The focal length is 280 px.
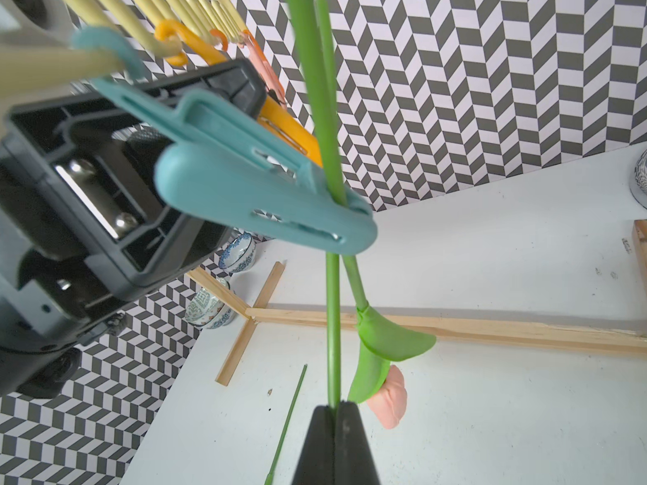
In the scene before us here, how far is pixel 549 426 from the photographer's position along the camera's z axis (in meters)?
0.255

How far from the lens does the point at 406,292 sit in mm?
422

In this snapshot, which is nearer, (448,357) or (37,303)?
(37,303)

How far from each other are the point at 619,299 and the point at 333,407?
0.346 m

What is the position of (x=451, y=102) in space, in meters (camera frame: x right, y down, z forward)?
(0.186, -0.190, 0.419)

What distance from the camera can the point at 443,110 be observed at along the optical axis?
43.0 cm

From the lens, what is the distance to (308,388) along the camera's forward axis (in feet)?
1.330

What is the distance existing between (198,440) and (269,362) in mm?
170

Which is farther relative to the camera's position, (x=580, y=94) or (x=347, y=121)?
(x=347, y=121)

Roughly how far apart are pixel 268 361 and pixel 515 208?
0.449 m

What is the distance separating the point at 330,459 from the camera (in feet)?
0.221

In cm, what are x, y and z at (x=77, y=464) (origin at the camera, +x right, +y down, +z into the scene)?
(-49.2, 41.2, 51.9)

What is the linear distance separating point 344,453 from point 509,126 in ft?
1.581

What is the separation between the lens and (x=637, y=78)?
33.9 centimetres

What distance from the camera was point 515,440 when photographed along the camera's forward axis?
260 millimetres

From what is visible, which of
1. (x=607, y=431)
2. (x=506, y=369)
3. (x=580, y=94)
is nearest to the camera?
(x=607, y=431)

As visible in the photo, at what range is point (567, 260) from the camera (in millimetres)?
330

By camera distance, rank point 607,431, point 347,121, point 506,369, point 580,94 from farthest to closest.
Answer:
point 347,121, point 580,94, point 506,369, point 607,431

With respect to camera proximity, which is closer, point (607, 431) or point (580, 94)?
point (607, 431)

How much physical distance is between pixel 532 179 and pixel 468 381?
0.968ft

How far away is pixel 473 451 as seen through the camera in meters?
0.270

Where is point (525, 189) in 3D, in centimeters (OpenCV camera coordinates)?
(29.4, -7.2, 41.9)

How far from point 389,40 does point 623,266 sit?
36.7cm
